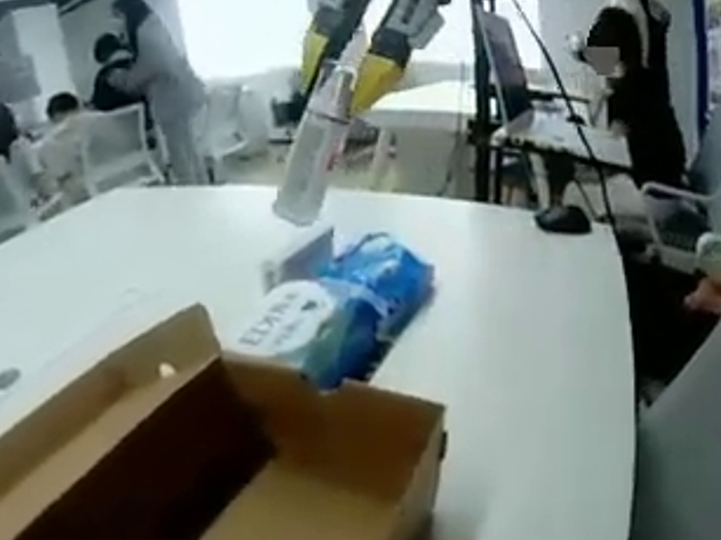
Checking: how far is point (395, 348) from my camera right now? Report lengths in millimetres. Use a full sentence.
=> From the viewpoint of this photo, point (395, 348) is 472 millimetres away.
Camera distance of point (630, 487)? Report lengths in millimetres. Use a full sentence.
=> The range from the camera to point (630, 487) is 305 millimetres.
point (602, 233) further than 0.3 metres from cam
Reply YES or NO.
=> YES
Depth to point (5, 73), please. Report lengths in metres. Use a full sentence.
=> The camera sees point (5, 73) at a depth of 2.882 metres.
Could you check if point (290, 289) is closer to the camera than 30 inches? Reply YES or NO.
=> YES
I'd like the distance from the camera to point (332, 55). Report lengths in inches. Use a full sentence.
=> The camera is separated from point (332, 55) by 12.7 inches.
